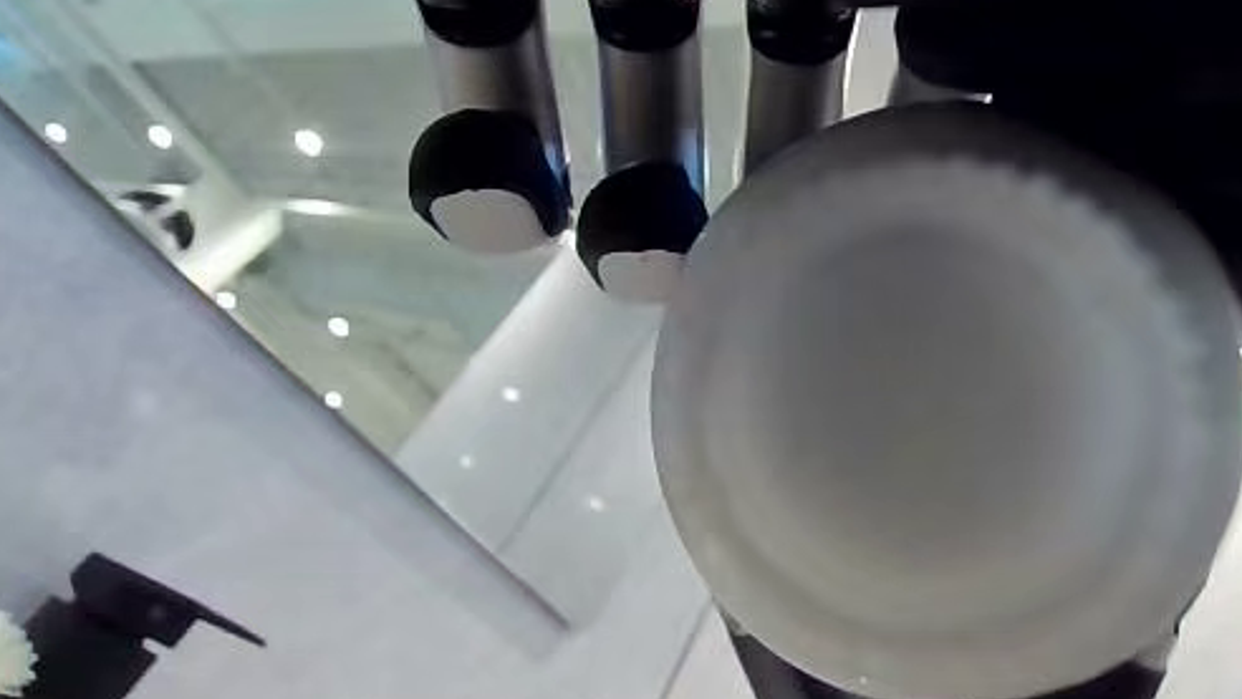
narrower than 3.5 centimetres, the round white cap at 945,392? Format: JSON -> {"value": false}
